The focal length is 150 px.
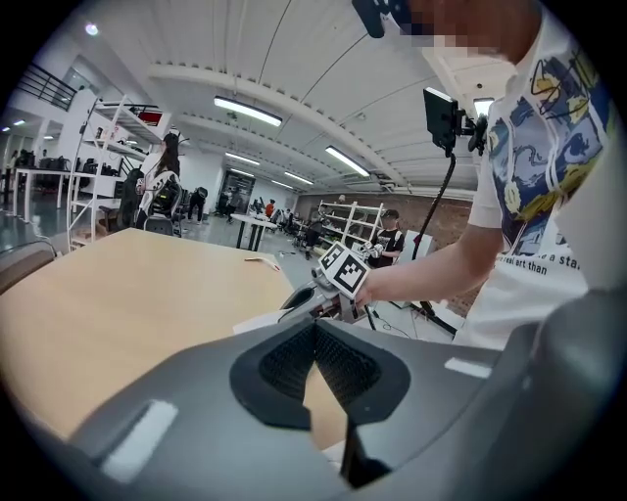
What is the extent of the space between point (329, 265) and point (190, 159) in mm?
6609

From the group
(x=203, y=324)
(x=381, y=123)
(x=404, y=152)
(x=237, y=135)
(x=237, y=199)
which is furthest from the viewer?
(x=237, y=199)

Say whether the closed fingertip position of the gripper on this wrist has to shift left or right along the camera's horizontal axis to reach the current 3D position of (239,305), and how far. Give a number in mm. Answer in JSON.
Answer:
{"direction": "left", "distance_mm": 245}

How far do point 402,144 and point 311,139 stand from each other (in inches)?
74.69

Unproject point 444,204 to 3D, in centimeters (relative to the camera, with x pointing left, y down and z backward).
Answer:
(-276.6, -92.5, -245.7)

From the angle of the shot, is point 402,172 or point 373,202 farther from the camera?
point 373,202

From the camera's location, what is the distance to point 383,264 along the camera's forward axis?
5.533ft

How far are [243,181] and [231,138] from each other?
155.2 cm

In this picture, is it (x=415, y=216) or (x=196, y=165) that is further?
(x=196, y=165)

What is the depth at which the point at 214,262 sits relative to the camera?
62.4cm

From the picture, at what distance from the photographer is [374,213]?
3804 mm

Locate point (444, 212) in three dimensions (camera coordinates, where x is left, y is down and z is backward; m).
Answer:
(-2.737, -0.751, -2.455)

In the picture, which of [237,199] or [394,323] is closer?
[394,323]

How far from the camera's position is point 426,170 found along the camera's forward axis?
2.381 metres

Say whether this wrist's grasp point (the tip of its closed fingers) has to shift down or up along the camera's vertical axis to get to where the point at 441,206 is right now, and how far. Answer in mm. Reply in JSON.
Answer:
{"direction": "up", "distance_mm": 944}

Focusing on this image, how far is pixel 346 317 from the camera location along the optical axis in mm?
274

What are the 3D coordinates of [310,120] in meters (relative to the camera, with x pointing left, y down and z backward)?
(0.053, -2.040, -1.920)

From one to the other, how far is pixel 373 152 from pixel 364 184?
1345 millimetres

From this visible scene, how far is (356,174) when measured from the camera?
12.923 feet

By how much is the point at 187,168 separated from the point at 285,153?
381.4 cm

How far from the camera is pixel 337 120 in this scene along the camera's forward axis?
1986 millimetres

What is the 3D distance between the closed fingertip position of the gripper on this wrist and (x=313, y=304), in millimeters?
143

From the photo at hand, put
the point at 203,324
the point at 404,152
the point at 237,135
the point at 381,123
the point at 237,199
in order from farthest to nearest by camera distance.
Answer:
1. the point at 237,199
2. the point at 237,135
3. the point at 404,152
4. the point at 381,123
5. the point at 203,324

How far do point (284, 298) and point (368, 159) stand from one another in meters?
3.105

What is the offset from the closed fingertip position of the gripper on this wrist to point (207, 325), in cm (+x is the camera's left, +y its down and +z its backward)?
(28.3, 14.6, -19.9)

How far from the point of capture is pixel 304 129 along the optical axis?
2508 millimetres

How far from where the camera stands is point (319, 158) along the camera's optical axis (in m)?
3.692
